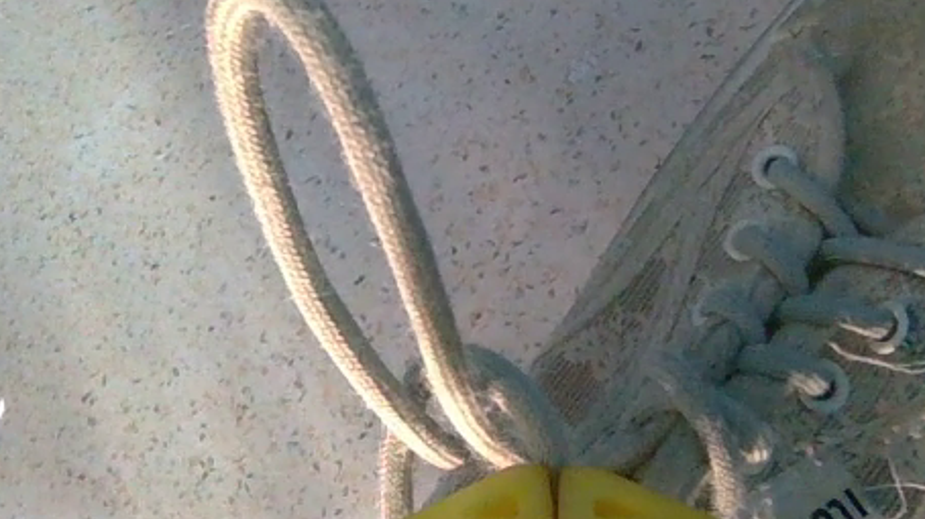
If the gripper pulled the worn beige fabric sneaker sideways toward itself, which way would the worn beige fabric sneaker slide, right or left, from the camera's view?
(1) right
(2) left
2
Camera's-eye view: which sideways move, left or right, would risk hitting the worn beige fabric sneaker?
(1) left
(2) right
2
